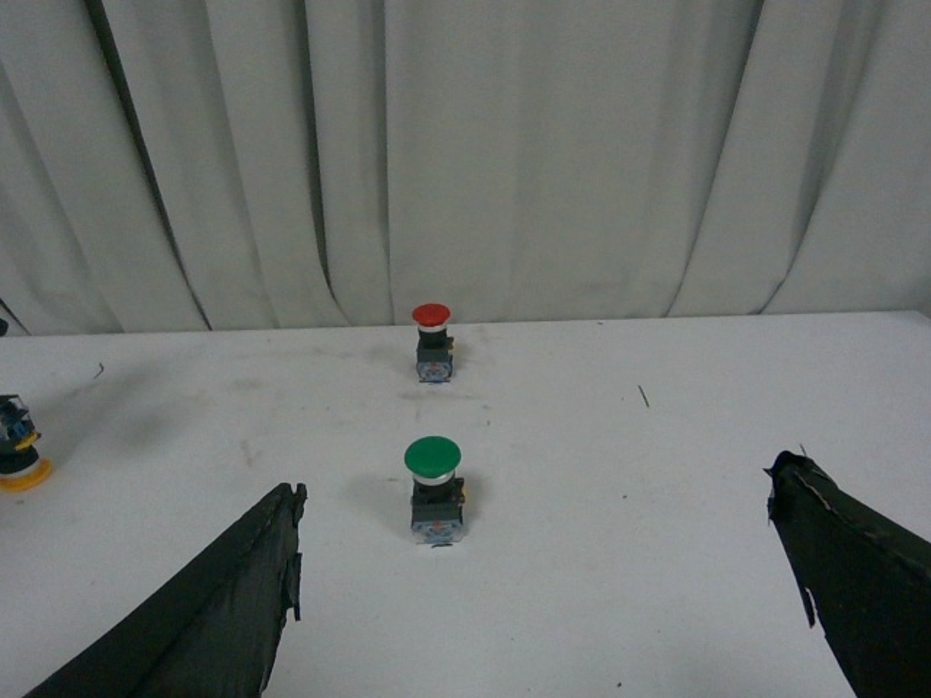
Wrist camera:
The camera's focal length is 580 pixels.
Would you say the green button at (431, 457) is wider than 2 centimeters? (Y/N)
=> Y
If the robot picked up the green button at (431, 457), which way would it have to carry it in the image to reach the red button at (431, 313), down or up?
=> up
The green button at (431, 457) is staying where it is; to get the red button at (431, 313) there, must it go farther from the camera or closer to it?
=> closer
